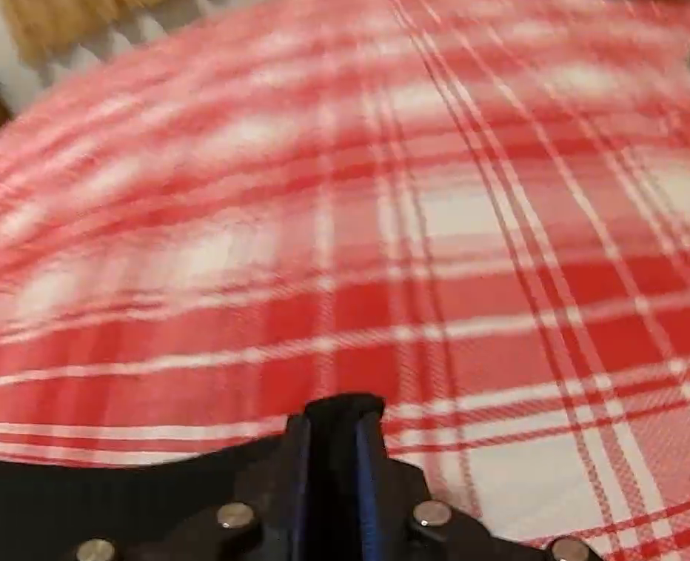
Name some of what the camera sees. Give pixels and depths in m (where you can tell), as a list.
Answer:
- bedspread (563, 287): 0.200 m
- pants (7, 510)

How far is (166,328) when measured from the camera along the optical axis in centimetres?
26.8

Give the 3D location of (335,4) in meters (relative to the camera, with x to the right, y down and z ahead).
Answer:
(-0.015, -0.586, 0.832)

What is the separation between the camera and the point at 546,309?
0.192 metres

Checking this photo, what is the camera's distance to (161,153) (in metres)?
0.466

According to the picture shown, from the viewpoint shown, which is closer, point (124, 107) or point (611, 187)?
point (611, 187)

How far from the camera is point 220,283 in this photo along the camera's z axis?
0.942ft

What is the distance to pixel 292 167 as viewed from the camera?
1.207ft

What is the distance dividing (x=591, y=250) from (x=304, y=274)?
0.538 ft

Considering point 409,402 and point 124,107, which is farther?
point 124,107

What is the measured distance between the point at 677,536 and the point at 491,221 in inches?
7.83

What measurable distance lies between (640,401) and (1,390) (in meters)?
0.404

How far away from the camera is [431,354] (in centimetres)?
19.4

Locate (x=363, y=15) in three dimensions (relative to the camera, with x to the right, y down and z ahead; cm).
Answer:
(3.7, -45.9, 69.1)

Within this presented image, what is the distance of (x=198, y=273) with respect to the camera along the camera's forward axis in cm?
30.1

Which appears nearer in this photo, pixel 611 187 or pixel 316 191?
pixel 611 187

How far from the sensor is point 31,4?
163.9 cm

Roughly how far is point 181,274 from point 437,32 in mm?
476
